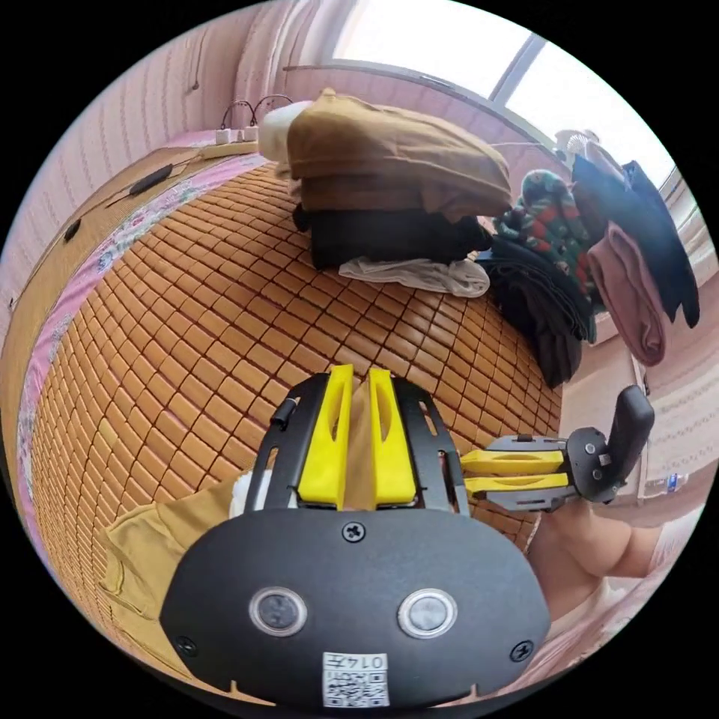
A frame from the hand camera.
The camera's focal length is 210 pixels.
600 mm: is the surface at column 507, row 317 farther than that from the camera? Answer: No.
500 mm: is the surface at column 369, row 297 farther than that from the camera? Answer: No.
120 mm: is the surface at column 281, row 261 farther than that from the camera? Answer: Yes.
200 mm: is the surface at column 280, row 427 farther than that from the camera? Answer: No.
